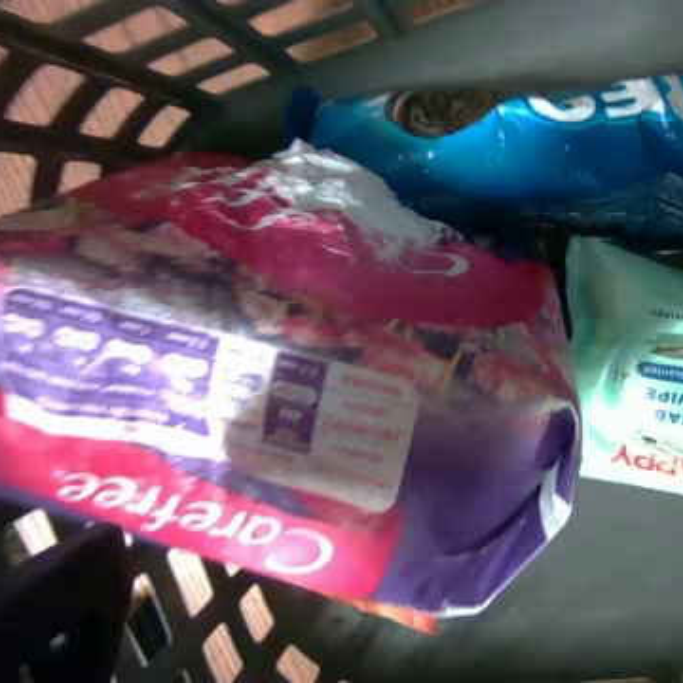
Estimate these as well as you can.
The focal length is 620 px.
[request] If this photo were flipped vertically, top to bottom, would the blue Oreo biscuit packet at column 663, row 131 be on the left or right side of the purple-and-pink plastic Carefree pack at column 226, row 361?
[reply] right
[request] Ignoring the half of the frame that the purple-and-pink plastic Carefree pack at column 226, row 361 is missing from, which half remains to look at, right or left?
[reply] left
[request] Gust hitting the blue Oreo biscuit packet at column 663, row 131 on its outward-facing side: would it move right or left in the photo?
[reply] left
